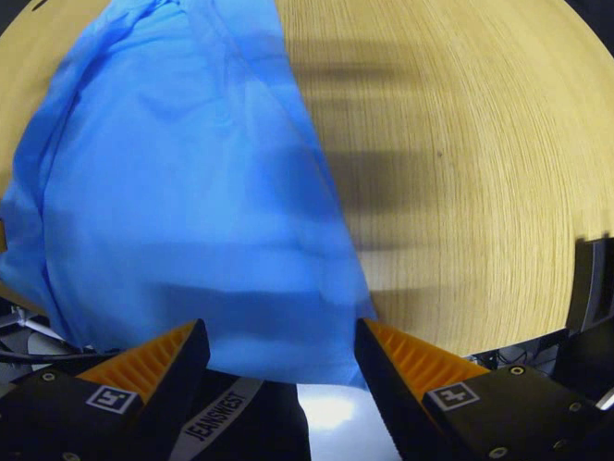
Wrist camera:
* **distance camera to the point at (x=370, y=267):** 16 cm.
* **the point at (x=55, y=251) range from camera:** 17 cm.
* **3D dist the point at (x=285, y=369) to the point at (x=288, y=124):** 16 cm.
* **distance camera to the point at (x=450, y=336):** 15 cm.
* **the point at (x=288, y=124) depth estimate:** 15 cm.
